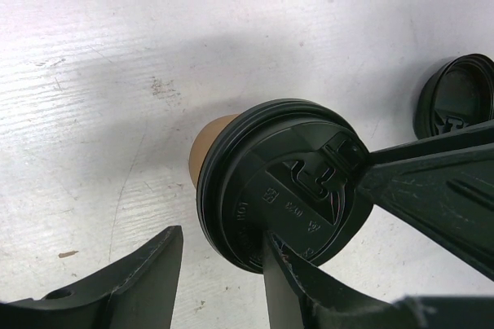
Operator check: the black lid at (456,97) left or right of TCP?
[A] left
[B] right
B
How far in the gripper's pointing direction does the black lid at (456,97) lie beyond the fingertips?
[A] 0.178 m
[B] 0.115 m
A
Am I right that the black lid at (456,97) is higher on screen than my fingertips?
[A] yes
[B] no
A
